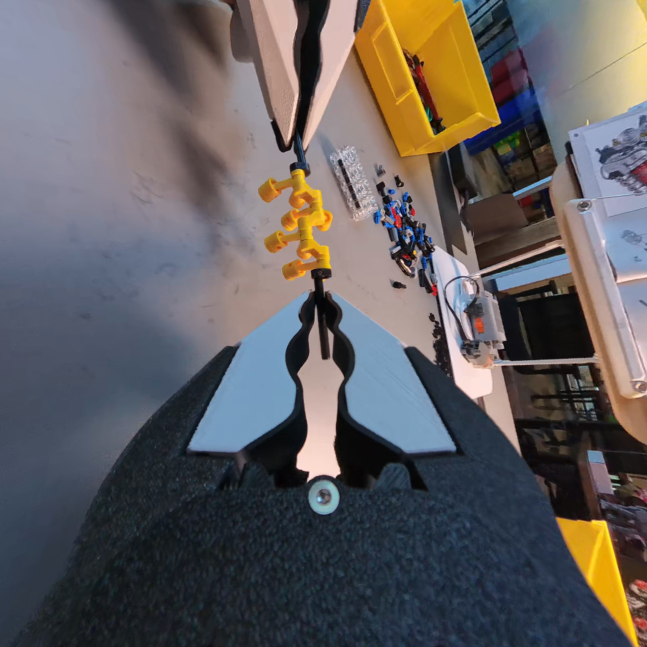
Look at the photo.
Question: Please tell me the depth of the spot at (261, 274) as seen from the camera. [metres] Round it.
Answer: Around 0.18 m.

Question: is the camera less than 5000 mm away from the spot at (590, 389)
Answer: yes

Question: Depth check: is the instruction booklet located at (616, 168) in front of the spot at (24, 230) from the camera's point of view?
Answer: no

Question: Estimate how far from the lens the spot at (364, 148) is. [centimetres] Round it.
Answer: 32 cm or so.

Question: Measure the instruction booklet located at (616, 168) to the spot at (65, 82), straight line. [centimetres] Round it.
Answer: That's roughly 46 cm.

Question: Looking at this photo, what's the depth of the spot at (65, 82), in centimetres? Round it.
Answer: The depth is 12 cm.

